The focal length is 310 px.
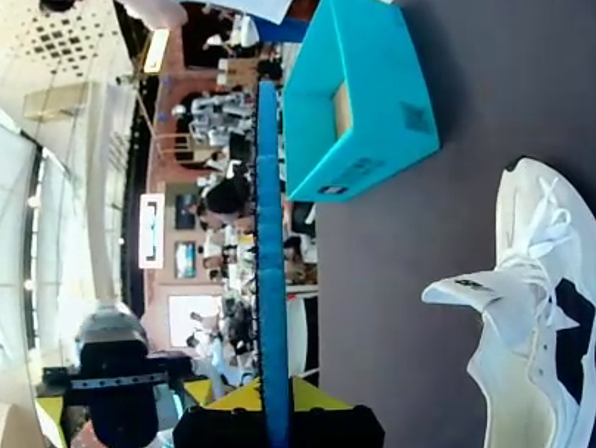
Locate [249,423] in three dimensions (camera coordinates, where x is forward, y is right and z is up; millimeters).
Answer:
(66, -12, -50)

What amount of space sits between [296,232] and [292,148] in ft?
5.318

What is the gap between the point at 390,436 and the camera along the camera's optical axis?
18.32 inches

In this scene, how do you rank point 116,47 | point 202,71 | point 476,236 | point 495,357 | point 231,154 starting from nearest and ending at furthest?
1. point 495,357
2. point 476,236
3. point 231,154
4. point 116,47
5. point 202,71

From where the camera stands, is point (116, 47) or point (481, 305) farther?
point (116, 47)

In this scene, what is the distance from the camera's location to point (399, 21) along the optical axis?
438mm

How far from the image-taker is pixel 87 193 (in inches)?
214.35

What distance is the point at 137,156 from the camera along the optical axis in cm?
650.7

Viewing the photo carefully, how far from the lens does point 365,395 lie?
0.588 meters

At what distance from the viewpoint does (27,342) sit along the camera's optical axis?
3610 mm

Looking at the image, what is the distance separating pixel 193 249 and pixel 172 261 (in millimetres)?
546

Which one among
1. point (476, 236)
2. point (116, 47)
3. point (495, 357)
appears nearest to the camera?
point (495, 357)

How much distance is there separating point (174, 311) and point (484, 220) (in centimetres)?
671.6

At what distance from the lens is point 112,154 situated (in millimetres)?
5996

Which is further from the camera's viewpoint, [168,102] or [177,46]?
[168,102]

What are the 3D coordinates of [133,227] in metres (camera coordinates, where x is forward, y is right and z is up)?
(6.395, -3.753, 0.002)

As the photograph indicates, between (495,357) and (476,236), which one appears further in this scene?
(476,236)

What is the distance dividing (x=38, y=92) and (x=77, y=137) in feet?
5.068

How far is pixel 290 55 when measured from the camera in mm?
4419

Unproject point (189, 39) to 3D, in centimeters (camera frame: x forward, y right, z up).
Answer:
(523.6, -210.5, 384.3)

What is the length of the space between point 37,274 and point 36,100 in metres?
3.570

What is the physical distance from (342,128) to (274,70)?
4.817 meters

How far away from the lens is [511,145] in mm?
280
